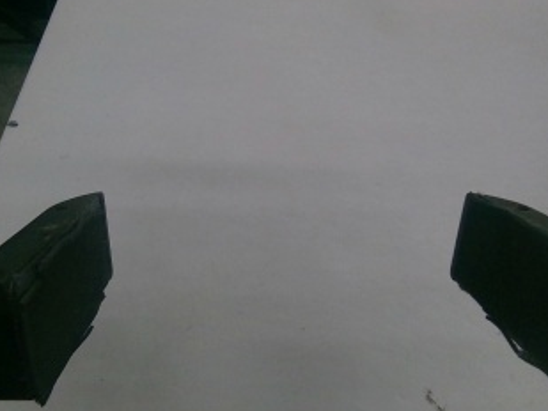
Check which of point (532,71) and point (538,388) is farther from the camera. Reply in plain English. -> Point (532,71) is the more distant one.
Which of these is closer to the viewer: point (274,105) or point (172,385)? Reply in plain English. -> Point (172,385) is the nearer one.
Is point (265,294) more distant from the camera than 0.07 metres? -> yes
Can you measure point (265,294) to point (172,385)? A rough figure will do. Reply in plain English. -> Somewhere around 0.04 metres.
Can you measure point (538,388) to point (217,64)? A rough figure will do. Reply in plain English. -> They're about 0.20 metres apart.
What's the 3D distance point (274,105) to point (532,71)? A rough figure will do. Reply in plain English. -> roughly 0.18 metres
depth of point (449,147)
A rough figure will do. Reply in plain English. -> Roughly 0.20 metres from the viewpoint.
